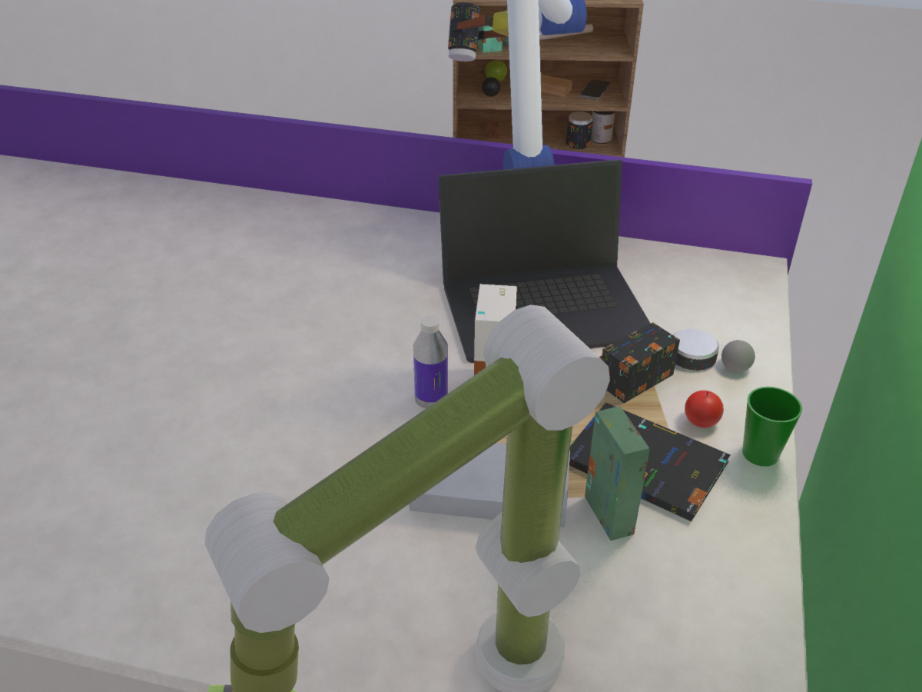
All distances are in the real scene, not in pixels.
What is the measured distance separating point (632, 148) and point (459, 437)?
10.592ft

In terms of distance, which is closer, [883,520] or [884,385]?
[883,520]

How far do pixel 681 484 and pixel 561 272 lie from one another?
23.21 inches

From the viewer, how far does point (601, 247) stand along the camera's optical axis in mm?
1863

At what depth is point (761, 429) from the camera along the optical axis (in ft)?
4.65

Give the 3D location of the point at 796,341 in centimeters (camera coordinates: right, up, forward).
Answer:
(102.4, 1.5, 286.9)

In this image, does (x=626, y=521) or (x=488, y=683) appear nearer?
(x=488, y=683)

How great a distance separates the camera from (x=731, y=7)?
5.22m

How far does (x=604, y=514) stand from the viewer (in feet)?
4.44

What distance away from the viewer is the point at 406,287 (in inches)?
72.62

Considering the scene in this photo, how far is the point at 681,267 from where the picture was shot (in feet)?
6.25

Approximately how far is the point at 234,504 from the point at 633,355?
868 mm

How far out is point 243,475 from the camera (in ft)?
4.75

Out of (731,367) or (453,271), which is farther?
(453,271)

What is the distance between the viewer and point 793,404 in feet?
4.73

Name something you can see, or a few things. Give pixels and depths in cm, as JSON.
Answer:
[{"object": "cup", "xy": [767, 432], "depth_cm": 141.6}, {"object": "ball", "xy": [737, 356], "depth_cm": 161.2}]

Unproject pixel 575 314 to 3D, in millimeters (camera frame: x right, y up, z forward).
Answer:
(215, 60, 1760)

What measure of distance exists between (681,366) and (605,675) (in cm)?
63.6
